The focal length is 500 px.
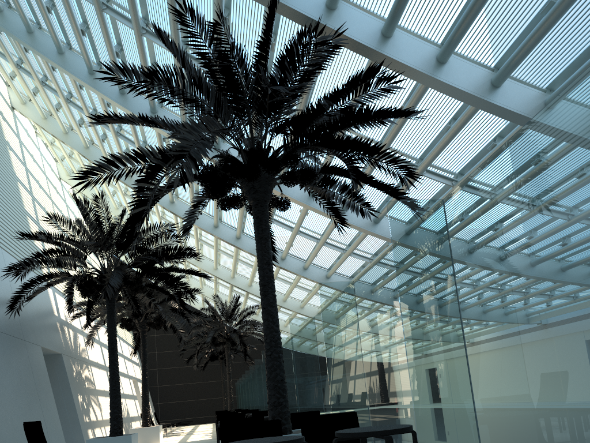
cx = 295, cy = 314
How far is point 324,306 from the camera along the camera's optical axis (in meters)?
6.92

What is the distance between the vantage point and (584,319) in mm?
2770

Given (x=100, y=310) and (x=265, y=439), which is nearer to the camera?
(x=265, y=439)

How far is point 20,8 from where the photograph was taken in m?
12.5

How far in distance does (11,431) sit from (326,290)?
7584 millimetres

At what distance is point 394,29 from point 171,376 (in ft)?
104

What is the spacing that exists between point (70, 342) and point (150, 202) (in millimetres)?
12690

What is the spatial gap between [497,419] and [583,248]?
148 cm

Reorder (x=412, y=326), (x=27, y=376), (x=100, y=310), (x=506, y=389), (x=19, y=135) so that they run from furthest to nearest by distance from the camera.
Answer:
1. (x=19, y=135)
2. (x=100, y=310)
3. (x=27, y=376)
4. (x=412, y=326)
5. (x=506, y=389)

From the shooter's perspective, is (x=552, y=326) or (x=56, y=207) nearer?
(x=552, y=326)

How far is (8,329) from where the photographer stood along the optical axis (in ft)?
38.9

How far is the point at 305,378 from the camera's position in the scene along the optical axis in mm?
9563

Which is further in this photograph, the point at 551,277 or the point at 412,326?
the point at 412,326

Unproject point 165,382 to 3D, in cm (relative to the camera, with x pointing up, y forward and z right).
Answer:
(-488, 3625, -933)

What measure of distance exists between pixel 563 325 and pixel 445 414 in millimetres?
1306

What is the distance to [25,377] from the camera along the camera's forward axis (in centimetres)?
1203

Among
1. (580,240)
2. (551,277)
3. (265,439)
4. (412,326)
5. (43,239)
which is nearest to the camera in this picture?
(580,240)

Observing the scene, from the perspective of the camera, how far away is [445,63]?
7941 mm

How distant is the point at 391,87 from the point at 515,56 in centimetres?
192

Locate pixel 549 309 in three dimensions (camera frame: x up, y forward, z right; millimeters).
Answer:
(34, 3049, 1544)

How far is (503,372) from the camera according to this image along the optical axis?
141 inches

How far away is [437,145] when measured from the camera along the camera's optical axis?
9.95m

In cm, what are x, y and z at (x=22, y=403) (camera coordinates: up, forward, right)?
(-200, 1136, -615)
